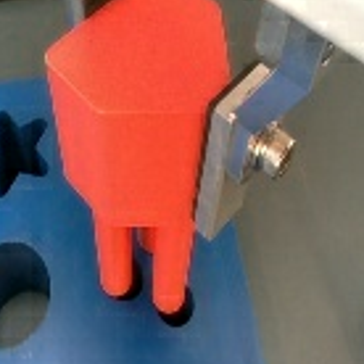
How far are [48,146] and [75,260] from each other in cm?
5.7

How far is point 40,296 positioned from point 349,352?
0.621 feet

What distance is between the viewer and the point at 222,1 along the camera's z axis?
380 millimetres

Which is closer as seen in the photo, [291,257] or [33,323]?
[33,323]

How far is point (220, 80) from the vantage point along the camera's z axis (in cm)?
13.2

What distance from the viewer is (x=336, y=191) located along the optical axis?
0.31 m

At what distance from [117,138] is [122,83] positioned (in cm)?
1.3

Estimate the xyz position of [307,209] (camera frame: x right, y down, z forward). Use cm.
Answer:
(8.5, 1.5, 29.7)

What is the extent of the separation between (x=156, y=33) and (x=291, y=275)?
17.5 cm

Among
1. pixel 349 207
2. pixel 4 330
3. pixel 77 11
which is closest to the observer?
pixel 77 11

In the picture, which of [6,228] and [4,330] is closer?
[6,228]

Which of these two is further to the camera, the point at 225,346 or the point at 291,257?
the point at 291,257

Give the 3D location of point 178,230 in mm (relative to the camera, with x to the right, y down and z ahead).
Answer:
(-2, 14, 155)

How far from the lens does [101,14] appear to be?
0.454 feet

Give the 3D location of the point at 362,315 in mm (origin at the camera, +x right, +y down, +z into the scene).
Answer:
(112, 63, 269)

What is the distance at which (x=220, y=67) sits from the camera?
13.4cm

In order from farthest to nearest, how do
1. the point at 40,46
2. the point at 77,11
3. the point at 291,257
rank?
the point at 40,46, the point at 291,257, the point at 77,11

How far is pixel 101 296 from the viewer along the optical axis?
0.651 feet

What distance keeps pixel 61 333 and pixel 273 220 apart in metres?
0.16

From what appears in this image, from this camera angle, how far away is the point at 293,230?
289 mm

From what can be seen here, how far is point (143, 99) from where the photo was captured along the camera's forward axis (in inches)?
5.02

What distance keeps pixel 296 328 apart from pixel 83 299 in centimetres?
13.6

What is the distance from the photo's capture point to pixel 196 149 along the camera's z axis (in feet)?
0.44
